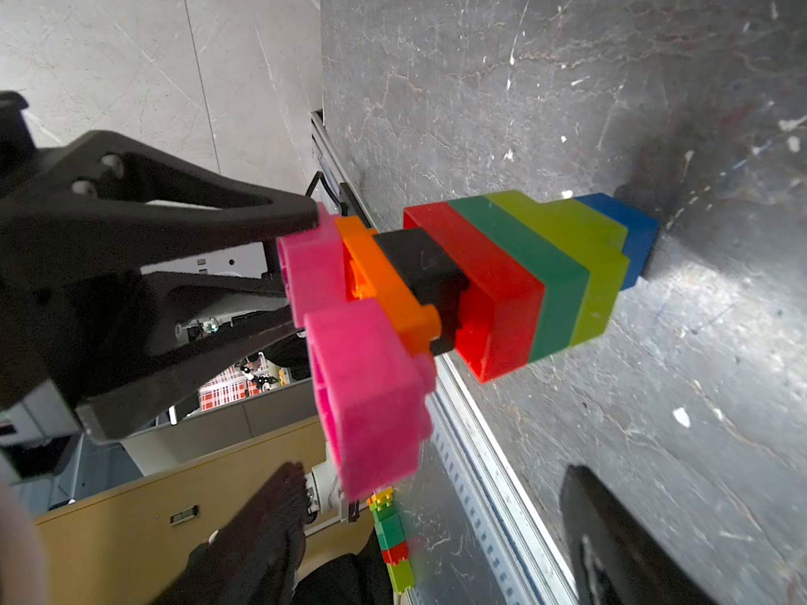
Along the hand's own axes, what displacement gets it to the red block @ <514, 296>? Right 2.4 centimeters, then up 2.2 centimeters, then forward 4.6 centimeters
